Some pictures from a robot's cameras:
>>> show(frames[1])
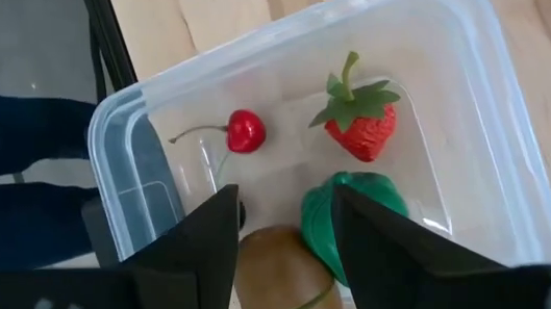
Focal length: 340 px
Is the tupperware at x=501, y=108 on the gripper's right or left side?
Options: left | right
right
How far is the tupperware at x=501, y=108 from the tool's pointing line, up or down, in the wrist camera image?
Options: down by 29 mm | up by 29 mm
up by 29 mm
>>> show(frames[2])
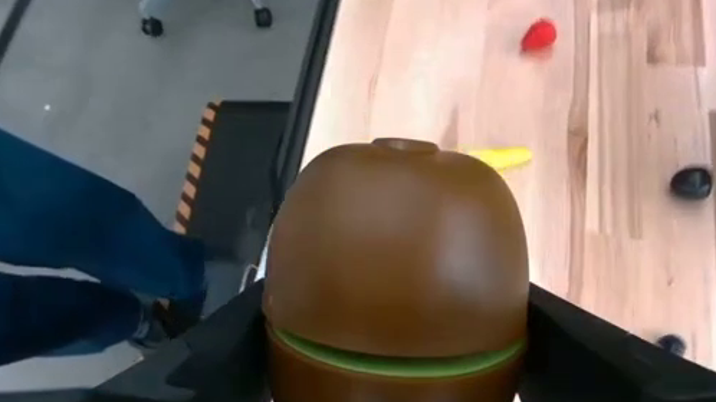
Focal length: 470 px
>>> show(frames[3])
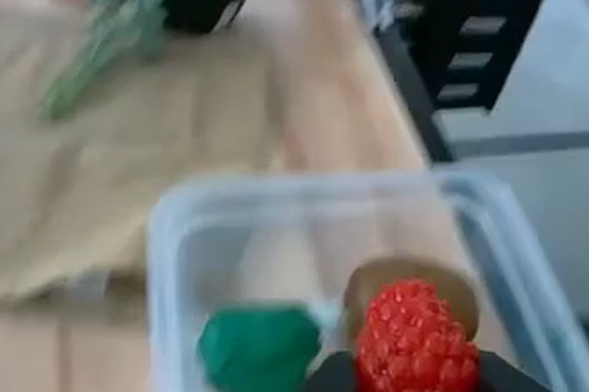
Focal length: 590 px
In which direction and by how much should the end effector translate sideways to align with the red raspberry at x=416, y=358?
left by 2 mm
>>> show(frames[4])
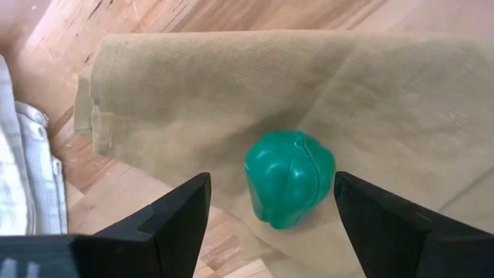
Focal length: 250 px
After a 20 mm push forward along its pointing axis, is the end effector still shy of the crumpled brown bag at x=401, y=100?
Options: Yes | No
Yes
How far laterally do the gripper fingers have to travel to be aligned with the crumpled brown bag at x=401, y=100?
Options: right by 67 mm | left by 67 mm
right by 67 mm
